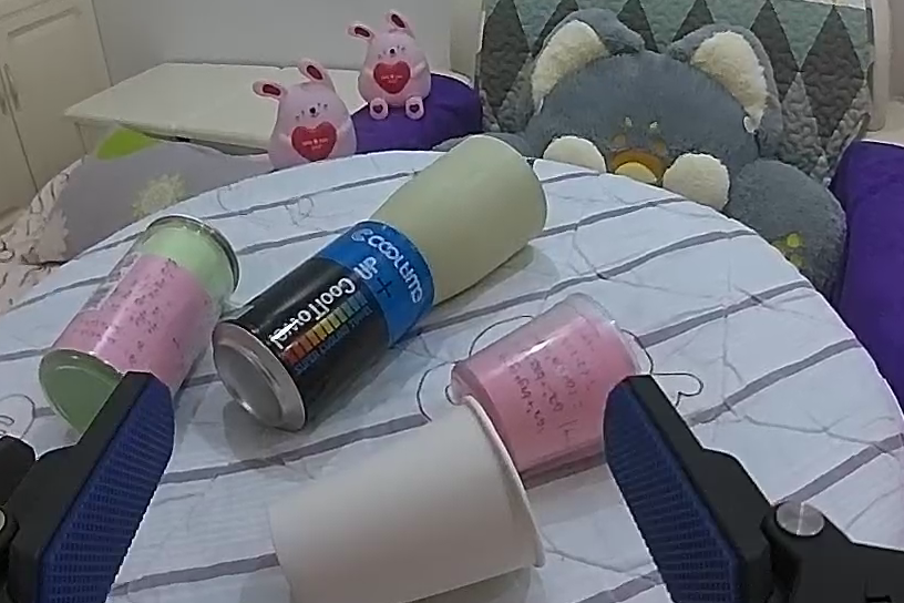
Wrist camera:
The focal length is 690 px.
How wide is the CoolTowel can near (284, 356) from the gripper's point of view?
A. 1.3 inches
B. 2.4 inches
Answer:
B.
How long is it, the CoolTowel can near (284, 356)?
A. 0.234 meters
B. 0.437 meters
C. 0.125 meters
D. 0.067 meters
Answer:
C.
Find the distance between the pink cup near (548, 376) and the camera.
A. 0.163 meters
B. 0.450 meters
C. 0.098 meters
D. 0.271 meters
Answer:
D.
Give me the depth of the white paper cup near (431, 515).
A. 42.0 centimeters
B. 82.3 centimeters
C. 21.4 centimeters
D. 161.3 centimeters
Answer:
C.
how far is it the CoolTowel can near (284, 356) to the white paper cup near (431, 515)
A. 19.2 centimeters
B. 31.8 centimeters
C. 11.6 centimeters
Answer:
C.
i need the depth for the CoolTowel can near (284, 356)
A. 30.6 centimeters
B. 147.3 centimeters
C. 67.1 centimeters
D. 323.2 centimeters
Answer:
A.
